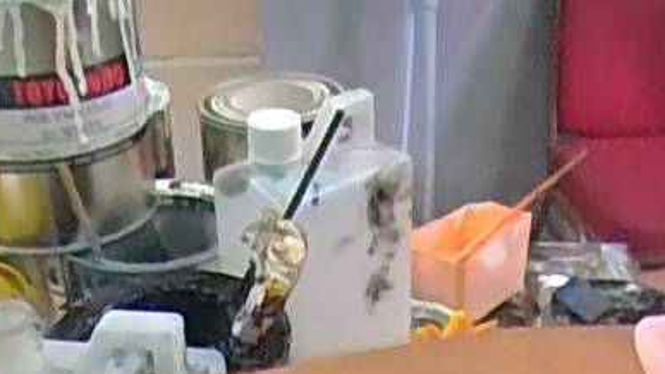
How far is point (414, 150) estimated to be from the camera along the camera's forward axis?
285.7 centimetres

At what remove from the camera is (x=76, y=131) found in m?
0.514

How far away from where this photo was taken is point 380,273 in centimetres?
54.0

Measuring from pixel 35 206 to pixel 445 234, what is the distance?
0.333 m

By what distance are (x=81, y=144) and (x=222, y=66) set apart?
63.13 inches

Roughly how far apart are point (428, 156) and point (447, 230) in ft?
7.127

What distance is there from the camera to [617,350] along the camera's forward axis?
0.266 m

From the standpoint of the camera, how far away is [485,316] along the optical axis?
2.503 feet

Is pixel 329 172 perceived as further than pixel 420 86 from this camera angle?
No

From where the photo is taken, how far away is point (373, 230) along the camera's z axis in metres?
0.525

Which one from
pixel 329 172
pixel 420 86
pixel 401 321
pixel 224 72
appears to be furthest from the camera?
pixel 420 86

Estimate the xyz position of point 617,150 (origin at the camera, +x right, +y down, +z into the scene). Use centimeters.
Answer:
(65.9, -8.6, 221.2)

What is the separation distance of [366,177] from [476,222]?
27.5 cm

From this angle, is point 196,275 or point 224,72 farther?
point 224,72

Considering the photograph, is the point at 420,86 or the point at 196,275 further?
the point at 420,86

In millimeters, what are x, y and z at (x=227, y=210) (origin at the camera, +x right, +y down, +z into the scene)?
(-53, 12, 511)

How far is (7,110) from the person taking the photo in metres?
0.500

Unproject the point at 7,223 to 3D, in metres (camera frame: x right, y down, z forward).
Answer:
(-0.178, 0.021, 0.563)

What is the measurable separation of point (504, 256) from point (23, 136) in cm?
37.9

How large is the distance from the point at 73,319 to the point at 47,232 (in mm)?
91

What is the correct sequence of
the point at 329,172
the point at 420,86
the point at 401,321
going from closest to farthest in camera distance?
the point at 329,172 < the point at 401,321 < the point at 420,86

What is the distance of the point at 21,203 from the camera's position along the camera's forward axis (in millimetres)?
549

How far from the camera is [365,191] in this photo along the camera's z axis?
50.9 centimetres
